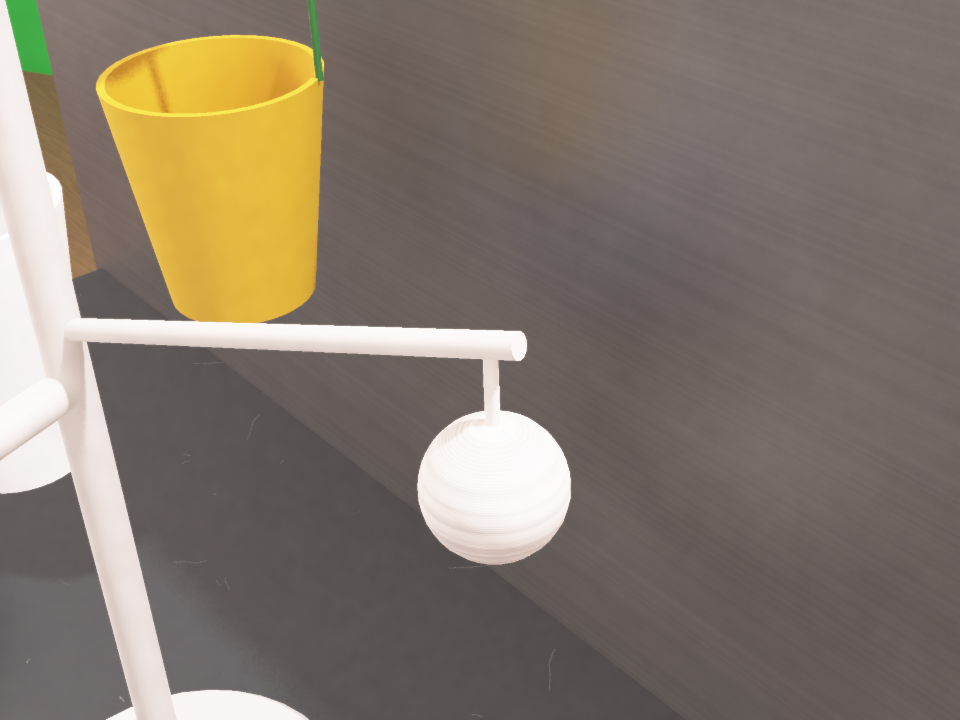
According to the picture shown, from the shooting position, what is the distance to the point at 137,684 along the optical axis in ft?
1.549

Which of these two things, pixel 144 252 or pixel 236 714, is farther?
pixel 144 252

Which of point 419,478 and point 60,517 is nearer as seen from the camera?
point 419,478

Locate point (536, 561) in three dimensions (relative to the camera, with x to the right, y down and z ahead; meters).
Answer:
(0.028, 0.099, 0.624)

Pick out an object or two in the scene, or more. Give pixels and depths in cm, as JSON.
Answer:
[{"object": "ball", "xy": [494, 488], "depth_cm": 31.1}]

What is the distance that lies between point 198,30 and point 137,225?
0.212m

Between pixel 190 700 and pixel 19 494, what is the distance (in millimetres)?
215

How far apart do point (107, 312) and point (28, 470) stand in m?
0.438

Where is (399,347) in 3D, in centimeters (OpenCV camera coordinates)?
(-2.0, -0.3, 31.9)

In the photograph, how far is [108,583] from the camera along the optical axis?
445 mm

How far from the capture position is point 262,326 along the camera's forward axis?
1.134ft

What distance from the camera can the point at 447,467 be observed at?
0.316 m

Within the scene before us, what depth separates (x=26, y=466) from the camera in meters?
0.470

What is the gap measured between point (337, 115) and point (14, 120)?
268 mm

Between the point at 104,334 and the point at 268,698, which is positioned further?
the point at 268,698

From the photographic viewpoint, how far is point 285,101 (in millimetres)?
465

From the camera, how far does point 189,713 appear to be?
569 millimetres

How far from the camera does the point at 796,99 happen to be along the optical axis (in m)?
0.395
